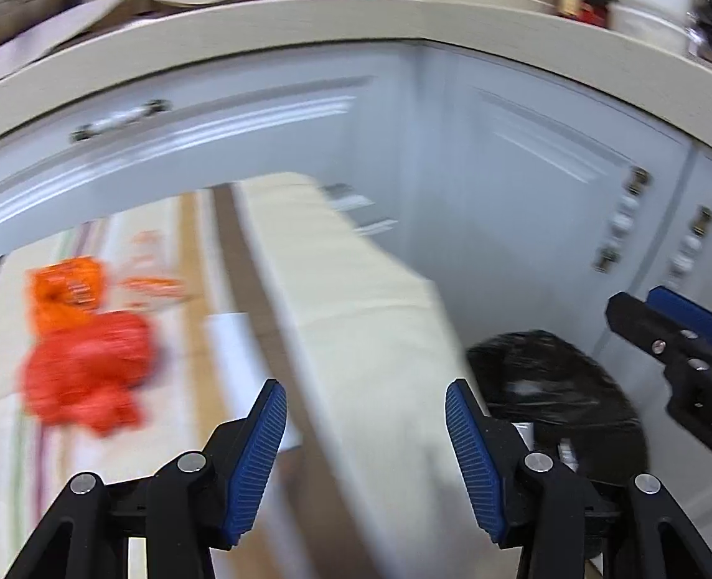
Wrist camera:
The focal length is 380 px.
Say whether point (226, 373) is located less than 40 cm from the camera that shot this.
yes
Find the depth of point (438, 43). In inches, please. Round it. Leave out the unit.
18
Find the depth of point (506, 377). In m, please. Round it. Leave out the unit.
0.44
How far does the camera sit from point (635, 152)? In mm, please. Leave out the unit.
272
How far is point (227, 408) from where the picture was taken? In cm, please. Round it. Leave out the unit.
18
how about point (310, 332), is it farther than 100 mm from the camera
yes
